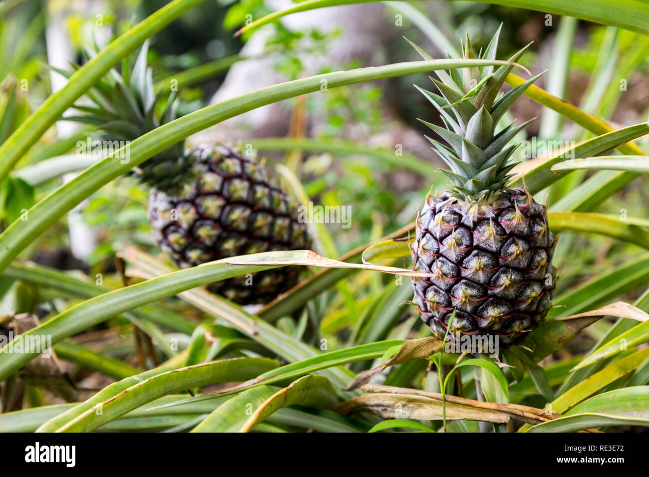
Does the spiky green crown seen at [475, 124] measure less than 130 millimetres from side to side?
Yes.
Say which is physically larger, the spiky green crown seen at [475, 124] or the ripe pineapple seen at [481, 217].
The ripe pineapple.
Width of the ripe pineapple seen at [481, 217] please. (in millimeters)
Roughly 113 millimetres.
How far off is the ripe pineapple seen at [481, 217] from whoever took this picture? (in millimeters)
Roughly 484 millimetres.
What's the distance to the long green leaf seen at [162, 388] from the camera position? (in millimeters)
Roughly 491 millimetres.
